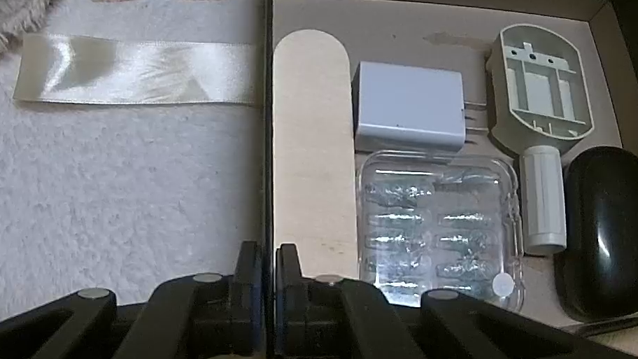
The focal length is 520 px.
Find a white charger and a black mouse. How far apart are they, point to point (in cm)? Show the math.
White charger: pixel (407, 106), depth ~ 21.0 cm
Black mouse: pixel (604, 231), depth ~ 18.8 cm
Gap across the image ~ 10.3 cm
Depth gap = 21.0 - 18.8 = 2.2 cm
Total distance = sqrt(gap across the image**2 + depth gap**2) = sqrt(10.3**2 + 2.2**2) = 10.5 cm
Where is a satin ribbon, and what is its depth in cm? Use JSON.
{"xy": [139, 77], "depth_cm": 23.3}
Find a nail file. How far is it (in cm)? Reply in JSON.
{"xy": [314, 141], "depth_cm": 21.1}
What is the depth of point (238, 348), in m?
0.099
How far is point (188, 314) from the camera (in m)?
0.091
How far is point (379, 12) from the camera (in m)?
0.254
